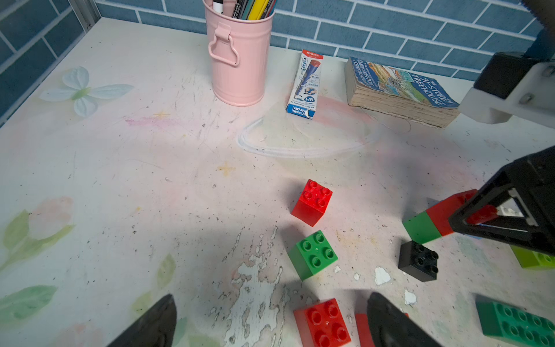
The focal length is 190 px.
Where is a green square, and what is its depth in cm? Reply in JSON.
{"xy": [423, 232], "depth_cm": 24.2}
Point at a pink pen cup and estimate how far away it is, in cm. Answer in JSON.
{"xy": [238, 39], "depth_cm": 25.5}
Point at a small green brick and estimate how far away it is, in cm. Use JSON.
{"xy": [311, 254], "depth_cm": 19.1}
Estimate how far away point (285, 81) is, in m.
0.390
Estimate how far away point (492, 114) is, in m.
0.146
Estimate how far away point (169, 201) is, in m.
0.241
